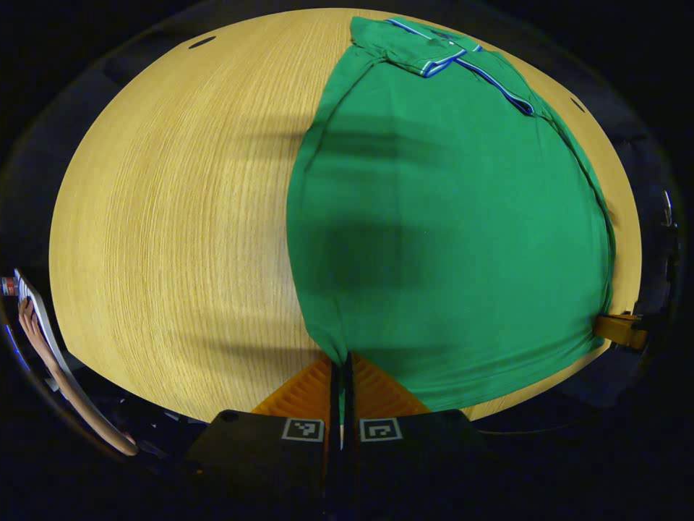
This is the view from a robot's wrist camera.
Estimate depth: the point at (525, 211). Use millimeters. Roughly is fine. Answer in JSON. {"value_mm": 147}
What's the camera's distance to the point at (290, 315) in millimeters? Roughly is fine. Answer in JSON. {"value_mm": 135}
What's the range from the camera to the point at (276, 141) in millimeters? Roughly is fine. Answer in JSON. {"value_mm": 132}
How much distance separates the camera from the point at (157, 201) in millimeters? Roughly is fine. Answer in JSON. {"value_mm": 124}
Could you estimate how far the point at (236, 104) is from the camera in millimeters? Roughly is fine. Answer in JSON. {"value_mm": 130}
the point at (457, 343) further than 100 millimeters from cam
Answer in JSON. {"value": true}
